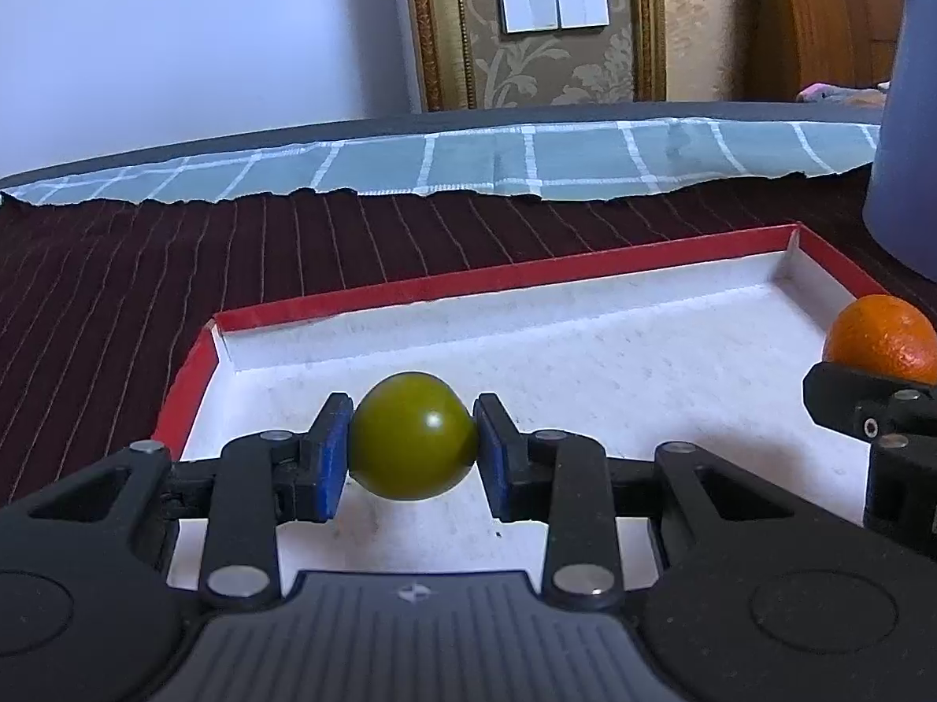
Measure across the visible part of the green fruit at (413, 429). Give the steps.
Actual size ≈ 3.1 cm
Edges: (413, 371), (413, 500)
Apparent size = 500 − 371 = 129 px
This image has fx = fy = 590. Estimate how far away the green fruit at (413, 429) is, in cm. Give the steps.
Depth = focal length × actual size ÷ apparent size = 590 × 3.1 ÷ 129 = 14.2 cm
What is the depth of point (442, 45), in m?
0.774
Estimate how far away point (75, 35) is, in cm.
76.2
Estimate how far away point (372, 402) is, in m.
0.137
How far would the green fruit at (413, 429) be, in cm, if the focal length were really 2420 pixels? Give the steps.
Depth = focal length × actual size ÷ apparent size = 2420 × 3.1 ÷ 129 = 58.2 cm
